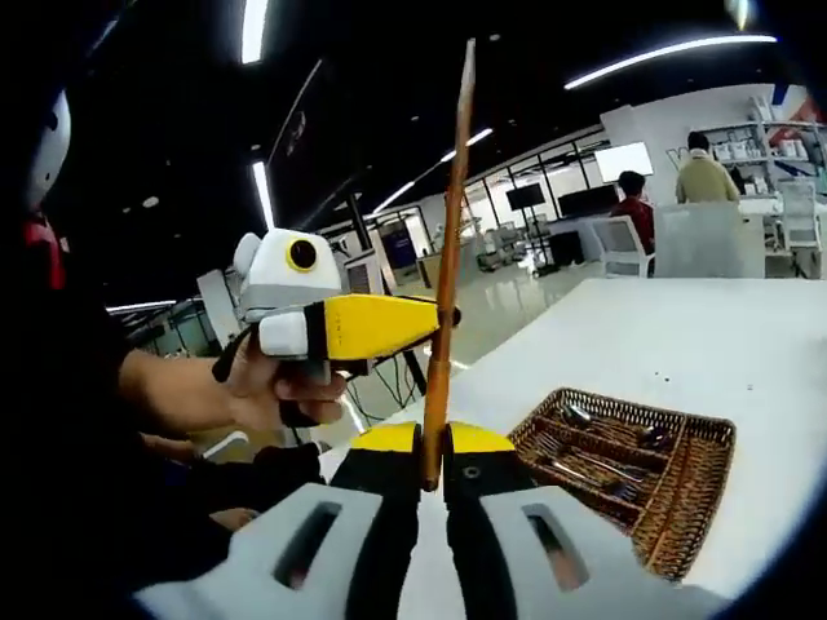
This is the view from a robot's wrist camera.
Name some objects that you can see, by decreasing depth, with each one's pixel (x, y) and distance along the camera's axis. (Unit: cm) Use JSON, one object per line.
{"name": "black monitor", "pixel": [600, 199], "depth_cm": 421.0}
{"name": "black monitor", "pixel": [522, 198], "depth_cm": 415.0}
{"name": "white office chair", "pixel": [622, 251], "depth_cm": 175.4}
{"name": "silver spoon", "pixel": [575, 416], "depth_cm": 38.8}

